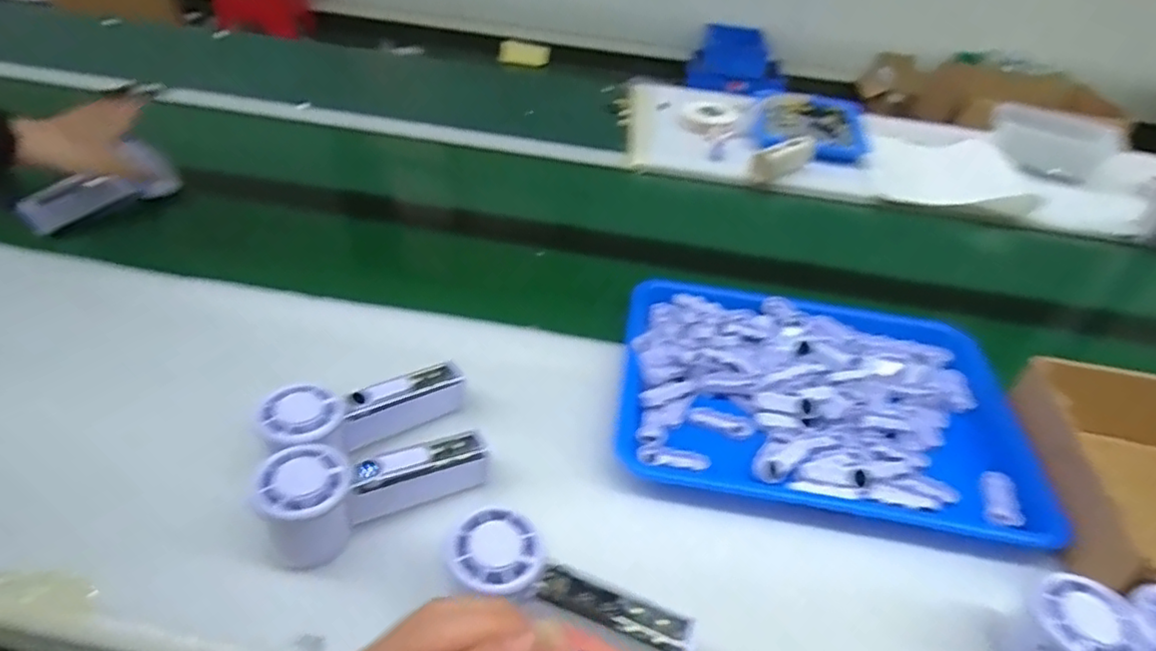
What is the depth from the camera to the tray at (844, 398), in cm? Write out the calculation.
Edges: (614, 436), (1066, 516)
Actual size across the line of sight ≈ 40.8 cm
Apparent size = √((1066 - 614)² + (516 - 436)²) = 459 px
Focal length ≈ 620 px
Depth = focal length × actual size / apparent size = 620 × 40.8 / 459 = 55.1 cm
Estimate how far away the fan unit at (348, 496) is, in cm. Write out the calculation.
Edges: (269, 536), (478, 432)
Actual size across the line of sight ≈ 16.1 cm
Apparent size = √((478 - 269)² + (536 - 432)²) = 233 px
Depth = focal length × actual size / apparent size = 620 × 16.1 / 233 = 42.8 cm
